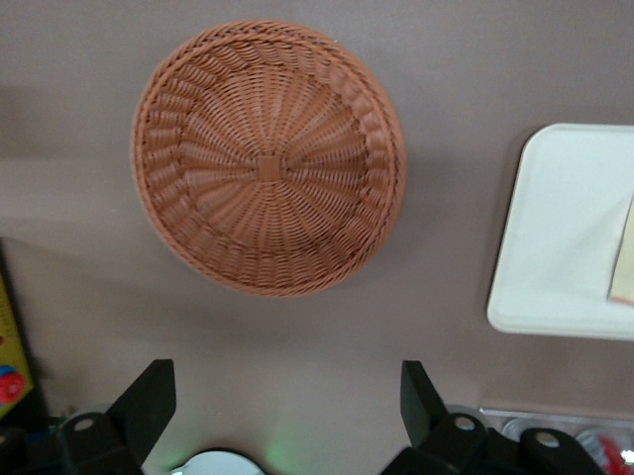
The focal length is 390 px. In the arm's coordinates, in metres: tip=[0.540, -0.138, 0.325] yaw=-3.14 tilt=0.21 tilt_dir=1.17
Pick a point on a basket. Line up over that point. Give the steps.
Basket: pixel (266, 158)
Spot straight below the gripper: (329, 194)
Error right in the picture ≈ -0.071 m
Error up in the picture ≈ 0.042 m
Picture right, in the arm's axes = (cos(yaw), sin(yaw)) = (cos(-3.14), sin(-3.14)) = (-1.000, -0.002)
Picture up, in the arm's axes = (-sin(yaw), cos(yaw)) = (0.002, -1.000)
Move = error right × picture right + error up × picture up = -0.071 × (-1.000, -0.002) + 0.042 × (0.002, -1.000) = (0.071, -0.042) m
New position = tip + move = (0.540, -0.138) + (0.071, -0.042) = (0.611, -0.180) m
Length of the move = √(0.071² + (-0.042)²) = 0.082 m
Lined up to begin with (within 0.02 m)? 0.082 ≥ 0.02, so no
